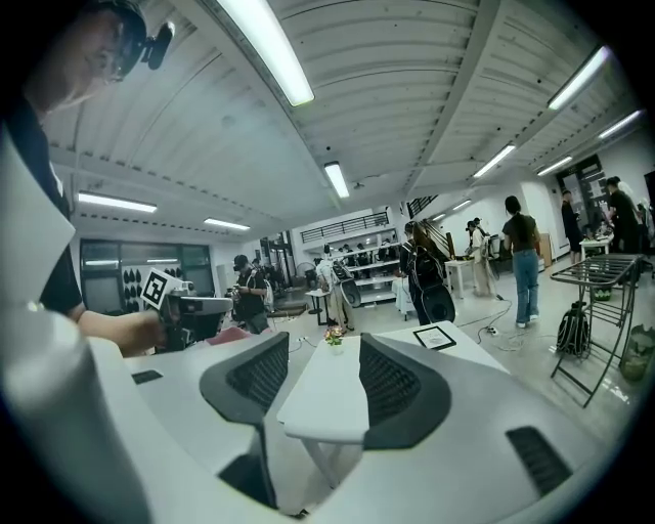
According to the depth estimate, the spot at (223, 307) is 0.266 m from the camera.
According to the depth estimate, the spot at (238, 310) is 2.069 m from the camera.
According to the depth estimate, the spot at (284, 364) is 0.093 m from the camera.
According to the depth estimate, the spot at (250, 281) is 2.085 m from the camera.
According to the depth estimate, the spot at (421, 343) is 0.624 m from the camera.
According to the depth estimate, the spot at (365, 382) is 0.082 m from the camera.
